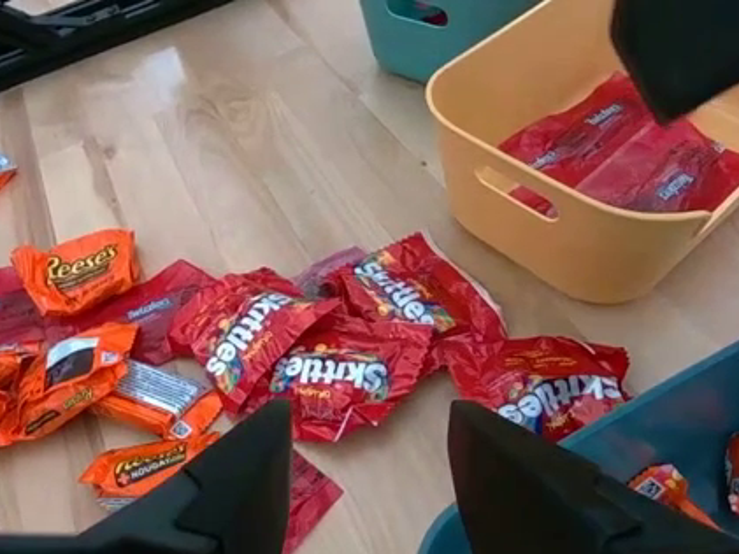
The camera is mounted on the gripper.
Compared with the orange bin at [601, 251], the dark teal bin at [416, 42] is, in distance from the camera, farther.
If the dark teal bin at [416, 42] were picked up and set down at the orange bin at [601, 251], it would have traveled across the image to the right.
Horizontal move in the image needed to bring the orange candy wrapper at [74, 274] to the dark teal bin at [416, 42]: right.
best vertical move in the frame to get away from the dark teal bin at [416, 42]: down
